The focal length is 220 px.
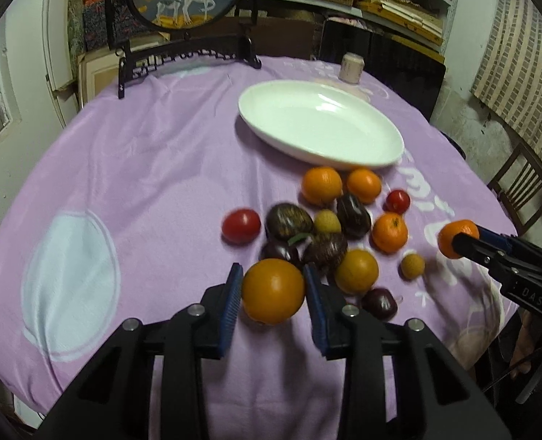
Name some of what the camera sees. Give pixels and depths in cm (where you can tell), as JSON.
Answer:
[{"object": "wooden chair", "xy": [526, 188]}, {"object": "smooth orange", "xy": [273, 292], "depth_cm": 10.6}, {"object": "white oval dish", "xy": [319, 126], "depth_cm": 31.4}]

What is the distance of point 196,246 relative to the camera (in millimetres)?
178

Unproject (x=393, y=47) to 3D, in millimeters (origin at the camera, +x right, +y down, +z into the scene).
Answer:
(1042, -1453, 1238)

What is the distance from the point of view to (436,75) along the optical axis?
0.985 meters

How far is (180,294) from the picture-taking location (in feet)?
0.496

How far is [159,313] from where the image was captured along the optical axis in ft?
0.456

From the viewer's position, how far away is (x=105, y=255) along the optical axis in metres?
0.151

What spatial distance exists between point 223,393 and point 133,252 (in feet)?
0.431

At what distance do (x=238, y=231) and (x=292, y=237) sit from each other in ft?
0.143

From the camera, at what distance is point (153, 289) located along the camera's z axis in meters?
0.150

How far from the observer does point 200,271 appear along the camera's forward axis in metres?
0.165

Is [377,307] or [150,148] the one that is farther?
[150,148]

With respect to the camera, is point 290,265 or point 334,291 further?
point 290,265

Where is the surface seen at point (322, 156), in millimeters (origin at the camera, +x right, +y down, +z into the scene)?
(53, -65, 219)

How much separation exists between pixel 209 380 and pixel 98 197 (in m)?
0.210

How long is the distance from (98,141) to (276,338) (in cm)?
36.1

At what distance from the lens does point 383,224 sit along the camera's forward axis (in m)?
0.188

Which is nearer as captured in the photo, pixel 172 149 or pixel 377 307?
pixel 377 307
